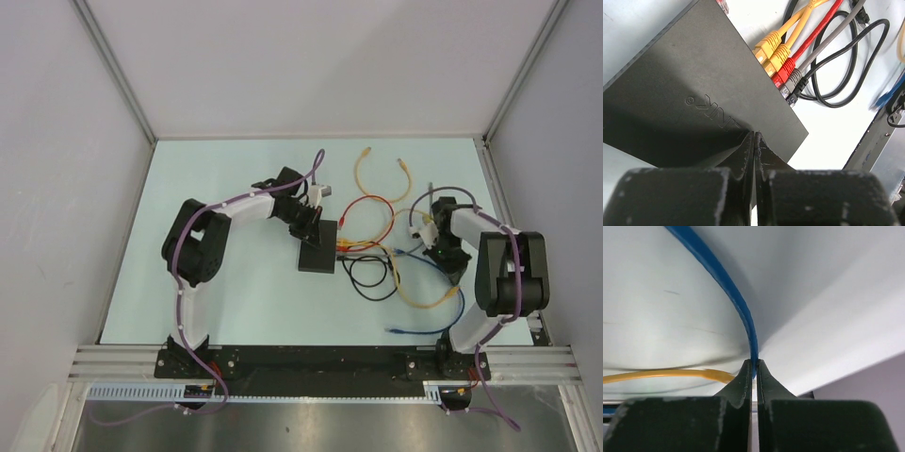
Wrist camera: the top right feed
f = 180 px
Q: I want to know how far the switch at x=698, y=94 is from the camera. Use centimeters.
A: 11.6 centimeters
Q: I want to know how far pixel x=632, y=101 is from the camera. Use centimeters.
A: 9.6 centimeters
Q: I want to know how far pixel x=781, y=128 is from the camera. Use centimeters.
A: 17.0 centimeters
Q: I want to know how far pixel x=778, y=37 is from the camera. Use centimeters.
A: 15.2 centimeters
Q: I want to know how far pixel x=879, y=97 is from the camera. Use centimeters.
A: 34.0 centimeters
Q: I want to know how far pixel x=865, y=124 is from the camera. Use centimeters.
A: 34.1 centimeters
